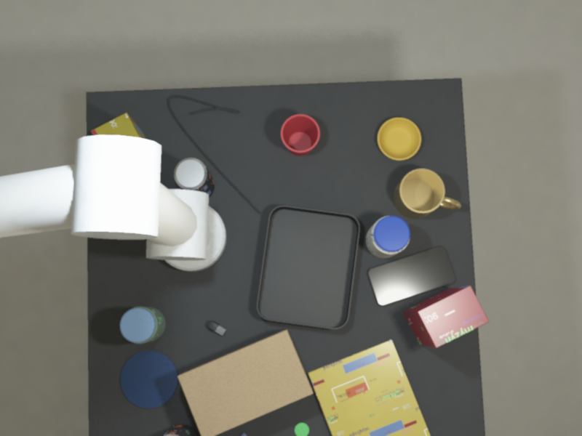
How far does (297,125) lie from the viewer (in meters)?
1.365

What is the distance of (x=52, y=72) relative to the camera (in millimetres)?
2336

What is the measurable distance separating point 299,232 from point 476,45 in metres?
1.233

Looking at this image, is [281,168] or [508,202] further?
[508,202]

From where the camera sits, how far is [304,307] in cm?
136.2

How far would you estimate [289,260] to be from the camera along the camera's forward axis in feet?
4.501

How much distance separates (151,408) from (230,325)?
19.3 cm

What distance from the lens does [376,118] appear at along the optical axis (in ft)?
4.611

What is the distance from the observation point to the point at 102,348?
135.7cm

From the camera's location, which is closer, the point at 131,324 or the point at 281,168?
the point at 131,324

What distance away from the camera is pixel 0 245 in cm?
227.4

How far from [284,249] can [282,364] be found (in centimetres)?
21.3

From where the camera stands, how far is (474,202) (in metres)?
2.288

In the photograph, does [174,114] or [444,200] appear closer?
[444,200]

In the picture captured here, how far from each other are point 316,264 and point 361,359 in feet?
0.589

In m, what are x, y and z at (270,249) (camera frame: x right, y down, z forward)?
(-0.035, 0.055, 1.374)

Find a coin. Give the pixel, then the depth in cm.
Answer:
[301, 429], 133.8 cm

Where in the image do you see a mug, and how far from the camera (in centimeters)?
(421, 195), 138.5 centimeters

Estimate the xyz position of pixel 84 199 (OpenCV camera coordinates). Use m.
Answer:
(-0.213, -0.019, 0.807)
